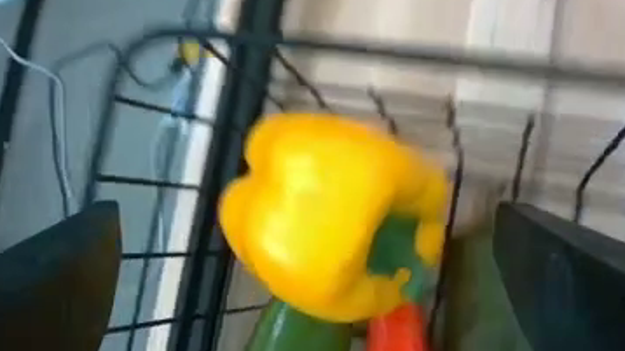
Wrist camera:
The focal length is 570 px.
Work out how far the point at (528, 254) is from the camera's viewpoint.
A: 0.457 m
B: 0.100 m
C: 0.214 m
D: 0.047 m
B: 0.100 m
Range to the point at (292, 236)?
A: 0.073 m
B: 0.044 m
C: 0.121 m
D: 0.201 m
D: 0.201 m
I'd like to know which is nearer the camera: the point at (238, 187) or the point at (559, 163).
A: the point at (238, 187)
B: the point at (559, 163)
A: the point at (238, 187)
What's the distance between the point at (238, 187) and the point at (84, 110)?
A: 1.290 m
B: 2.516 m
A: 1.290 m
